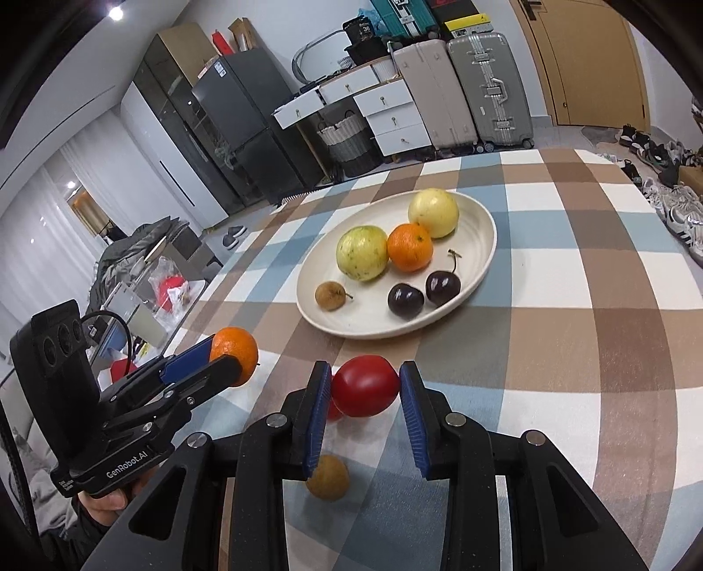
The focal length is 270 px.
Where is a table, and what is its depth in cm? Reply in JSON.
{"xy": [571, 351], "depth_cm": 14.6}
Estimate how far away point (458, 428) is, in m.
0.07
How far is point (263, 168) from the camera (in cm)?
219.8
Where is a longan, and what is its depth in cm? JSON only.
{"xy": [327, 482], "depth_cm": 14.0}
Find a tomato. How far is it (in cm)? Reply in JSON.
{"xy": [365, 385], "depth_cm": 11.9}
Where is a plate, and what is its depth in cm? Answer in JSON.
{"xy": [479, 246], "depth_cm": 24.1}
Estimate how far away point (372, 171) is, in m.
1.96
